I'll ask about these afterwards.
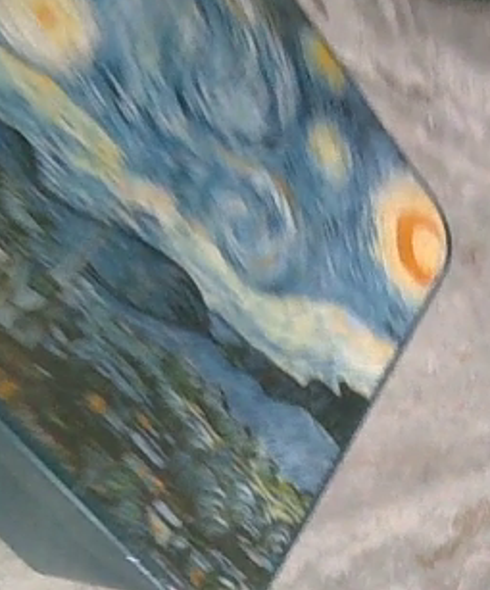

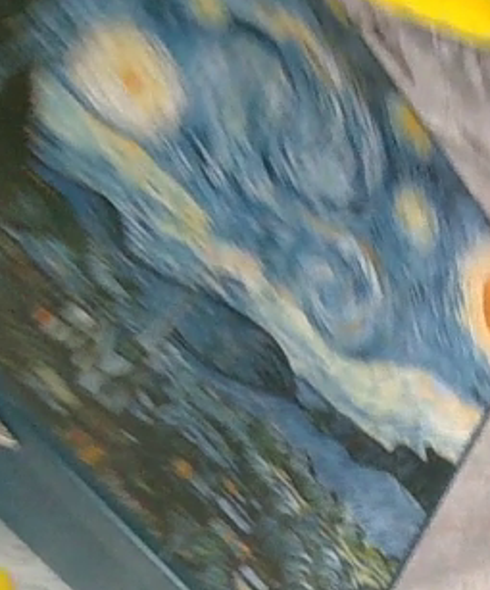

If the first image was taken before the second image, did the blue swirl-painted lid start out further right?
No
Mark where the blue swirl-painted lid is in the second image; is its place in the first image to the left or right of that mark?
Left
